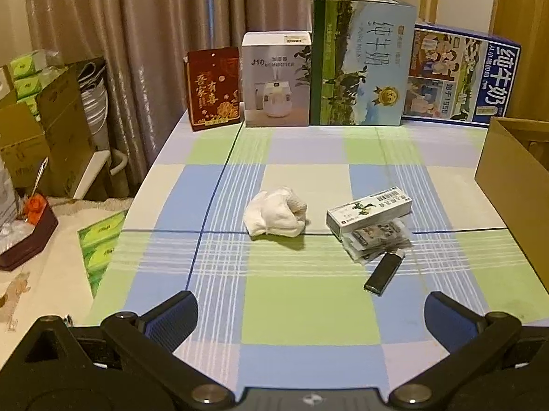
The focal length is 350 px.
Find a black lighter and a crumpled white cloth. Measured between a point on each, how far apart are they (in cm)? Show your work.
Black lighter: at (384, 272), depth ≈ 41.8 cm
Crumpled white cloth: at (275, 218), depth ≈ 43.5 cm
Difference across the image ≈ 14.9 cm
Depth difference = 43.5 − 41.8 = 1.7 cm
Straight-line distance = √(difference across the image² + depth difference²) = √(14.9² + 1.7²) = 15.0 cm
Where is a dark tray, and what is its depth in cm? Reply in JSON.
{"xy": [18, 241], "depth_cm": 70.3}
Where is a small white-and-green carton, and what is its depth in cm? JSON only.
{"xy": [370, 213], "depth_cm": 47.2}
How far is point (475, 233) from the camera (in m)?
0.485
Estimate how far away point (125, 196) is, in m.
1.570
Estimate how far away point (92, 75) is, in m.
1.182
